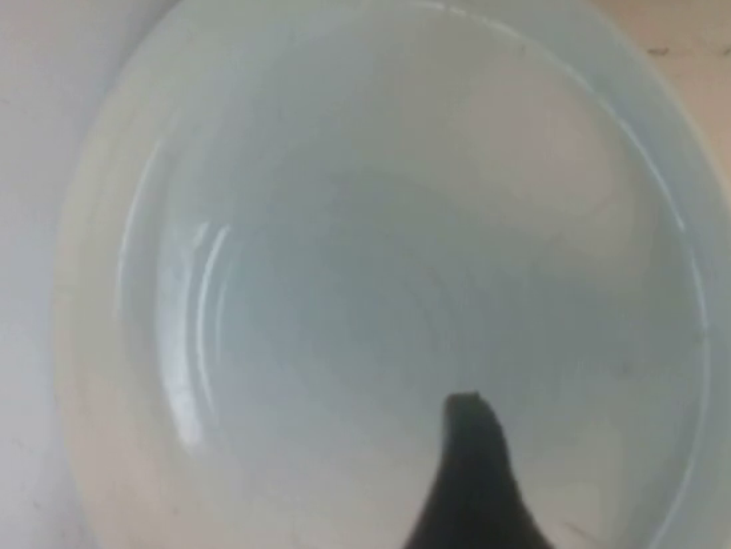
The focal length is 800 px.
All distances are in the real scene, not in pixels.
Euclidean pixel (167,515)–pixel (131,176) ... 10.8 centimeters
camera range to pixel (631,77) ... 18.7 centimeters
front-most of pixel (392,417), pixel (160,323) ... pixel (392,417)
